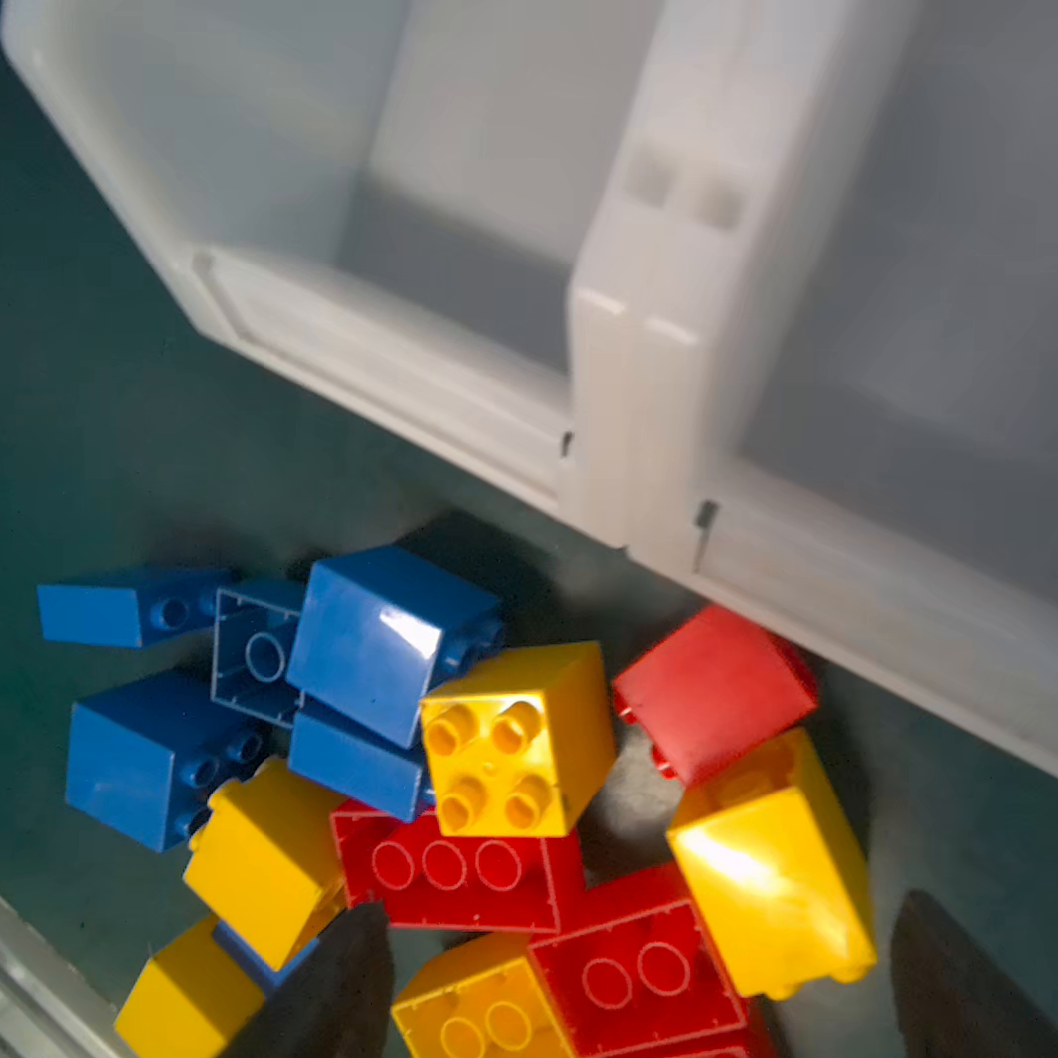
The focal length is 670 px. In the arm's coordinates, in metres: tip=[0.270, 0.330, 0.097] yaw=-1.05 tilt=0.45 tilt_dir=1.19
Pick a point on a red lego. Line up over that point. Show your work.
Red lego: at (718, 688)
Spot straight below the gripper: (704, 745)
Error right in the image ≈ 0.003 m
Error up in the image ≈ 0.014 m
Image right, in the arm's axes = (cos(yaw), sin(yaw)) = (cos(-1.05), sin(-1.05)) = (0.498, -0.867)
Image up, in the arm's axes = (-sin(yaw), cos(yaw)) = (0.867, 0.498)
Move = error right × image right + error up × image up = 0.003 × (0.498, -0.867) + 0.014 × (0.867, 0.498) = (0.014, 0.004) m
New position = tip + move = (0.270, 0.330) + (0.014, 0.004) = (0.284, 0.334) m
Length of the move = √(0.014² + 0.004²) = 0.015 m
Already lined up (within 0.02 m)? 0.015 < 0.02, so yes
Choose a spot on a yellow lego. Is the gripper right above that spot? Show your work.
Yellow lego: at (518, 734)
Spot straight below the gripper: (704, 745)
Error right in the image ≈ -0.039 m
Error up in the image ≈ 0.007 m
Image right, in the arm's axes = (cos(yaw), sin(yaw)) = (cos(-1.05), sin(-1.05)) = (0.498, -0.867)
Image up, in the arm's axes = (-sin(yaw), cos(yaw)) = (0.867, 0.498)
Move = error right × image right + error up × image up = -0.039 × (0.498, -0.867) + 0.007 × (0.867, 0.498) = (-0.013, 0.037) m
New position = tip + move = (0.270, 0.330) + (-0.013, 0.037) = (0.257, 0.367) m
Length of the move = √((-0.013)² + 0.037²) = 0.039 m
Lined up (within 0.02 m)? 0.039 ≥ 0.02, so no
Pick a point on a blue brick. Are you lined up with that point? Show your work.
Blue brick: at (259, 609)
Spot straight below the gripper: (704, 745)
Error right in the image ≈ -0.133 m
Error up in the image ≈ 0.026 m
Image right, in the arm's axes = (cos(yaw), sin(yaw)) = (cos(-1.05), sin(-1.05)) = (0.498, -0.867)
Image up, in the arm's axes = (-sin(yaw), cos(yaw)) = (0.867, 0.498)
Move = error right × image right + error up × image up = -0.133 × (0.498, -0.867) + 0.026 × (0.867, 0.498) = (-0.044, 0.128) m
New position = tip + move = (0.270, 0.330) + (-0.044, 0.128) = (0.226, 0.458) m
Length of the move = √((-0.044)² + 0.128²) = 0.135 m
Lined up (within 0.02 m)? 0.135 ≥ 0.02, so no
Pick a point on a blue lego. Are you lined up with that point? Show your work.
Blue lego: at (152, 742)
Spot straight below the gripper: (704, 745)
Error right in the image ≈ -0.157 m
Error up in the image ≈ -0.009 m
Image right, in the arm's axes = (cos(yaw), sin(yaw)) = (cos(-1.05), sin(-1.05)) = (0.498, -0.867)
Image up, in the arm's axes = (-sin(yaw), cos(yaw)) = (0.867, 0.498)
Move = error right × image right + error up × image up = -0.157 × (0.498, -0.867) + (-0.009) × (0.867, 0.498) = (-0.086, 0.132) m
New position = tip + move = (0.270, 0.330) + (-0.086, 0.132) = (0.184, 0.462) m
Length of the move = √((-0.086)² + 0.132²) = 0.158 m
Lined up (within 0.02 m)? 0.158 ≥ 0.02, so no
